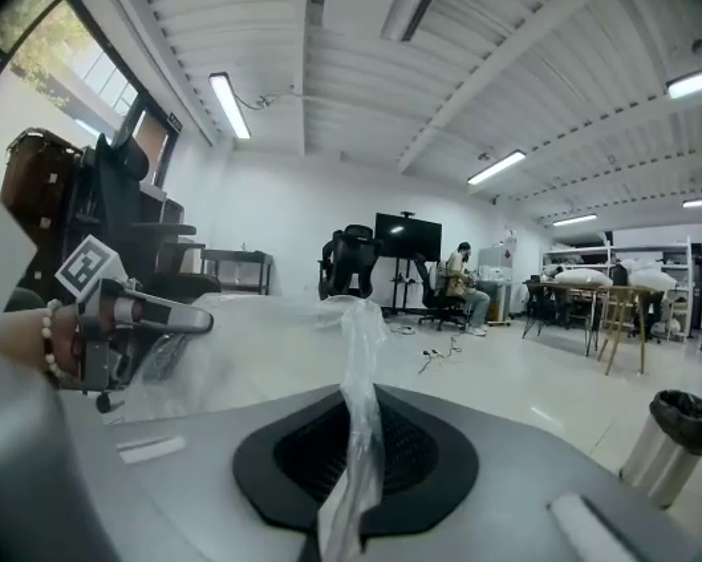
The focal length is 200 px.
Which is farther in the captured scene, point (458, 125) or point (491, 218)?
point (491, 218)

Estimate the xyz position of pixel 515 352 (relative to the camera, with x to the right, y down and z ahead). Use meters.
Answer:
(1.538, 0.667, 1.461)

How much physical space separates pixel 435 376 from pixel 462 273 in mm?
1662

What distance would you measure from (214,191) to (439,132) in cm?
363.7

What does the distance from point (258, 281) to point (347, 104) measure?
2.89m

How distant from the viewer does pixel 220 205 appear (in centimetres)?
305.3

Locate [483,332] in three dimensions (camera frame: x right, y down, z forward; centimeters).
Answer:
(166.5, 64.5, 215.8)

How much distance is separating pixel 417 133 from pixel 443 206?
1575 millimetres

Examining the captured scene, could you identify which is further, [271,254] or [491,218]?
[491,218]

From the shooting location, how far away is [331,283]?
2.11 metres

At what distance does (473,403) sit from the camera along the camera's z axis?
0.78 m

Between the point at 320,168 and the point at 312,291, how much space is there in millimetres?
2214

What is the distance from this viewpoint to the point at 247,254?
2666mm

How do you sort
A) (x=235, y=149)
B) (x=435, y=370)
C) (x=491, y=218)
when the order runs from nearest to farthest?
(x=435, y=370)
(x=235, y=149)
(x=491, y=218)

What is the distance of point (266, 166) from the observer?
3.20m

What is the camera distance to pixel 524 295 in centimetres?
391.0

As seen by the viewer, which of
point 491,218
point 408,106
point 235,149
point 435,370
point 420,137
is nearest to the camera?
point 435,370

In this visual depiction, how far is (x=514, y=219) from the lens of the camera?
12.837 ft

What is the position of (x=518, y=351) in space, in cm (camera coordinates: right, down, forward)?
(161.8, 67.7, 150.3)

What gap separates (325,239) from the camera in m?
3.35

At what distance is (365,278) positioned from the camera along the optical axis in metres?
2.08

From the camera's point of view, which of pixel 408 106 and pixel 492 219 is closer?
pixel 408 106

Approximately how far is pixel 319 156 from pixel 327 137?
0.43m
